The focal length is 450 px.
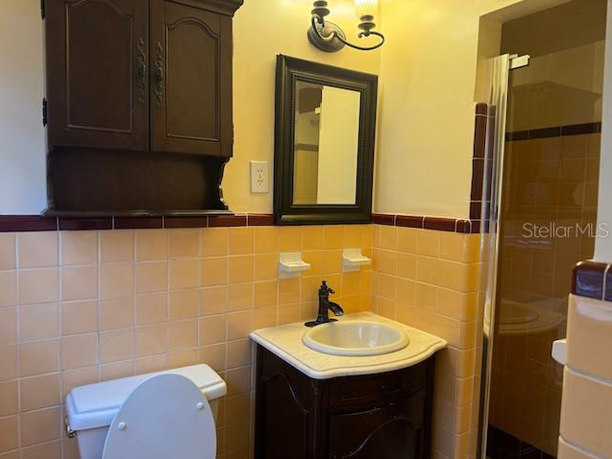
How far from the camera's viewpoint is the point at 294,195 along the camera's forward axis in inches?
74.8

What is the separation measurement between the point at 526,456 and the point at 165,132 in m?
2.19

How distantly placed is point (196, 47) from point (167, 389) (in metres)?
1.10

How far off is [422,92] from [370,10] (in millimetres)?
389

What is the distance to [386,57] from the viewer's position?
6.77ft

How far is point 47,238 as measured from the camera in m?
1.45

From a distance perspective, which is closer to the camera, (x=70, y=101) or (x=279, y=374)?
(x=70, y=101)

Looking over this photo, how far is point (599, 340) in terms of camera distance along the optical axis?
621 mm

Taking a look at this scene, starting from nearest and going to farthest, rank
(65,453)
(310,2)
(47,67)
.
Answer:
(47,67) → (65,453) → (310,2)

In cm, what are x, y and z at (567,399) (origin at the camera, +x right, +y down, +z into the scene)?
(38, 25, 66)

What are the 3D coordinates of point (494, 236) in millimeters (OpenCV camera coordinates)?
(722, 28, 1736)

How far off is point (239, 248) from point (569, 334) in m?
1.32

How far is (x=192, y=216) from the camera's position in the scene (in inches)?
64.8

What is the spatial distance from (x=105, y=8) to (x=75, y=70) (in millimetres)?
206

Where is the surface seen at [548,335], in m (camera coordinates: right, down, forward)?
(1.12, 0.49, 2.09)

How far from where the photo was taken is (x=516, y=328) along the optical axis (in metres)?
2.19

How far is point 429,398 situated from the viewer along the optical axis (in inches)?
69.9

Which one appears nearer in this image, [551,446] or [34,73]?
[34,73]

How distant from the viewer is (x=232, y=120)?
155 cm

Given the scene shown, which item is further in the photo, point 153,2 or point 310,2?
point 310,2

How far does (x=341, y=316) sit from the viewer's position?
6.68 ft

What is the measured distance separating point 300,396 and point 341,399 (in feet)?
0.52

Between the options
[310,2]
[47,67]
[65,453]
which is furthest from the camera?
[310,2]
